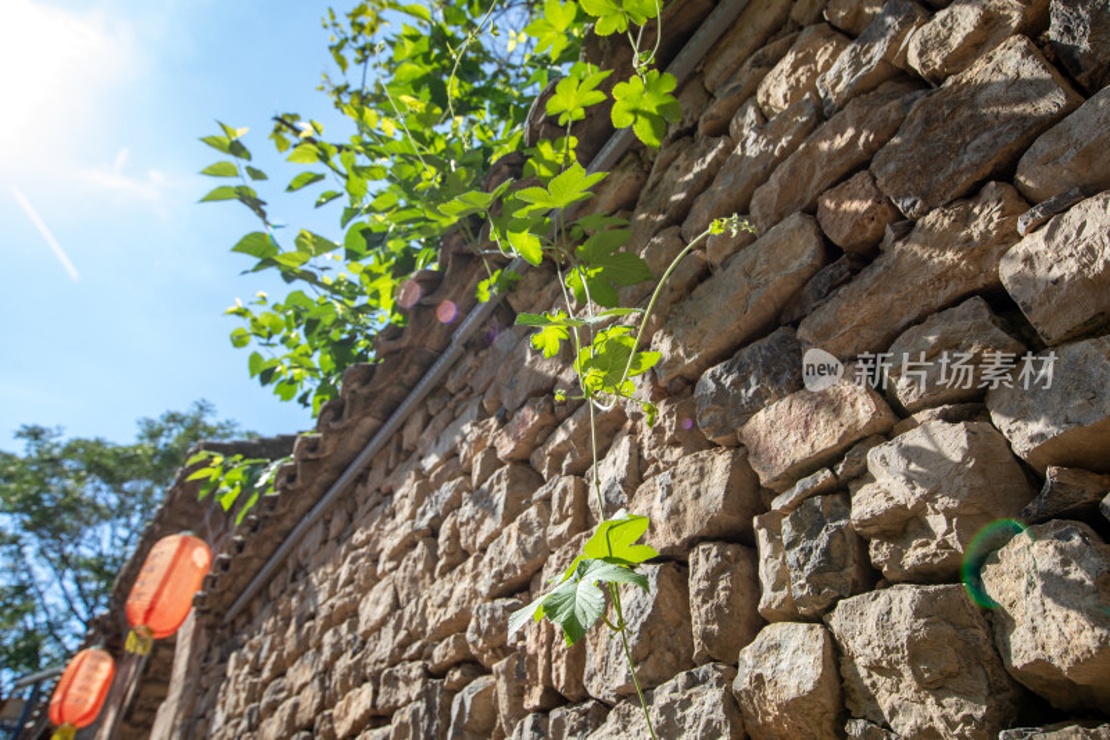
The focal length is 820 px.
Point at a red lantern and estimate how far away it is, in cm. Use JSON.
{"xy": [165, 589], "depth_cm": 324.1}
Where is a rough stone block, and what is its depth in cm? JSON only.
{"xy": [920, 275], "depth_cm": 98.4}
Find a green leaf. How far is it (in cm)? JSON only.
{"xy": [586, 596], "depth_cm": 100.1}
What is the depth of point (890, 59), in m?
1.107
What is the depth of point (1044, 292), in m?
0.861
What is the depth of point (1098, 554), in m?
0.767
